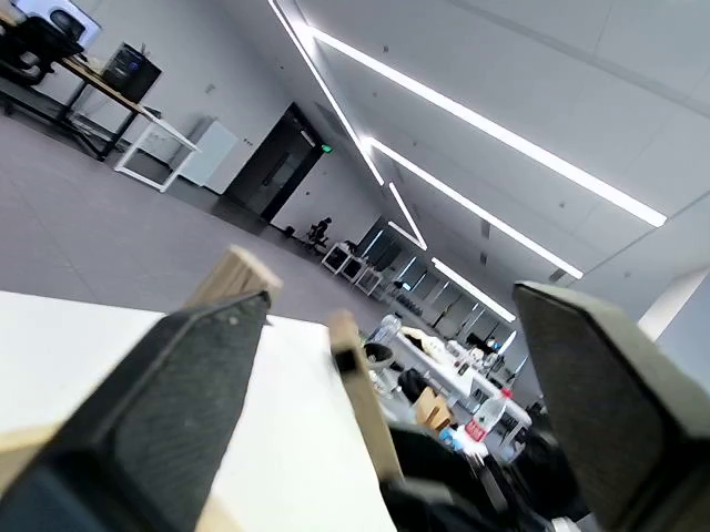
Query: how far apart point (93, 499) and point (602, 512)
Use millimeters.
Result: Roughly 84 millimetres
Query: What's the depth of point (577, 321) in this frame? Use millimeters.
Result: Roughly 68 millimetres
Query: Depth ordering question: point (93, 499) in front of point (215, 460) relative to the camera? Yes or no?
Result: Yes
